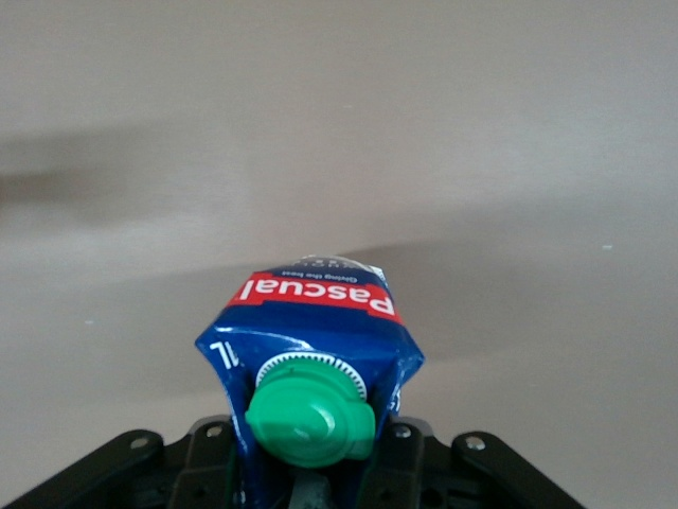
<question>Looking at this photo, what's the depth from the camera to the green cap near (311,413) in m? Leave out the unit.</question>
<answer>0.106</answer>
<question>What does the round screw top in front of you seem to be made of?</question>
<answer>It seems to be made of plastic.</answer>
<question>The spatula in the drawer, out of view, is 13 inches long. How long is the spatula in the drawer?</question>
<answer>13 inches</answer>
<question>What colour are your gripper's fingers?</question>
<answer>Black</answer>
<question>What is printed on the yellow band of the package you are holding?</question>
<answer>The band is red, not yellow, and it says Pascual.</answer>
